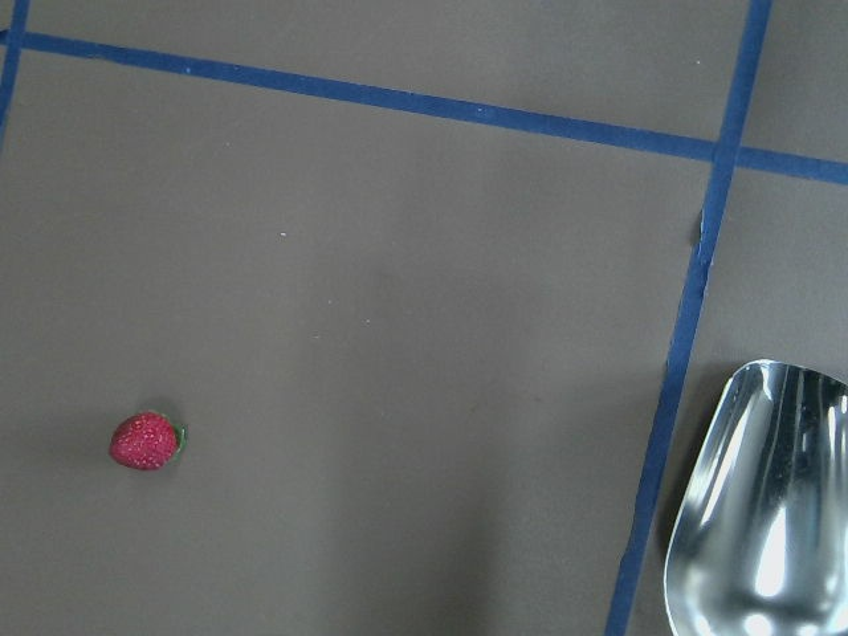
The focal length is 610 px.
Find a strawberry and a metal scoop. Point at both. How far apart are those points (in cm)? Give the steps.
Strawberry: at (145, 441), depth ≈ 32.0 cm
Metal scoop: at (767, 504), depth ≈ 28.0 cm
Offset across the image ≈ 30.4 cm
Depth offset = 32.0 - 28.0 = 4.0 cm
Distance = √(offset across the image² + depth offset²) = √(30.4² + 4.0²) = 30.7 cm
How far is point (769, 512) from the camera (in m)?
0.279
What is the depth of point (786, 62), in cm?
29.2
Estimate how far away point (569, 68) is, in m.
0.308
